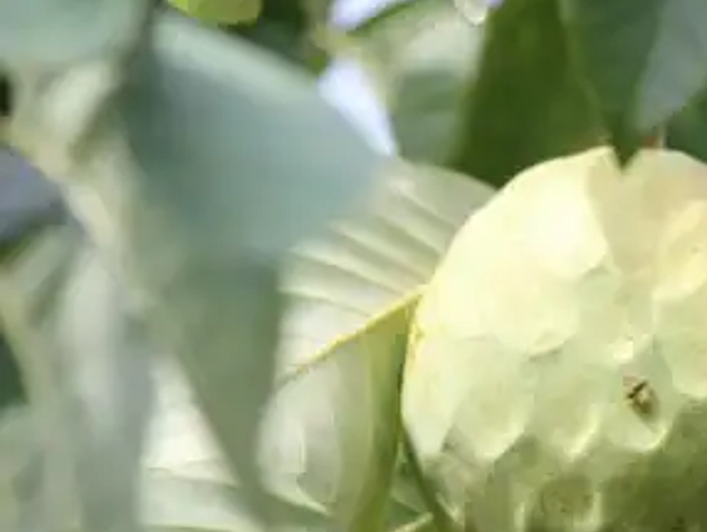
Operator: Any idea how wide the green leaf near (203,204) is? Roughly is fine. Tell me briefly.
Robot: About 0.05 m.
